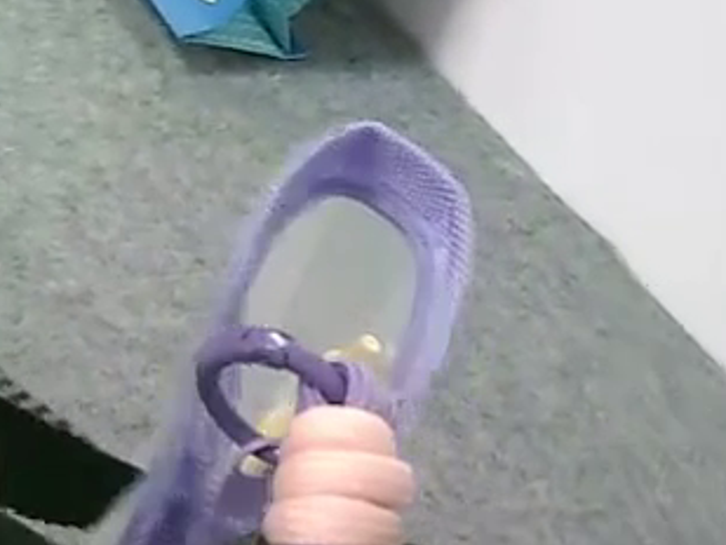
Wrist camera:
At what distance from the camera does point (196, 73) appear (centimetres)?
It's about 58 cm away.
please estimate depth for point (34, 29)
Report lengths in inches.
Point (34, 29) sits about 22 in away.
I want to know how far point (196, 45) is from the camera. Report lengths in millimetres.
It's 603 mm away.
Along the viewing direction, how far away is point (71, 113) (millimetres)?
About 529 mm.
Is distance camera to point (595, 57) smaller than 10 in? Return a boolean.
False
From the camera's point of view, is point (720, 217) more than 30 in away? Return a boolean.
False
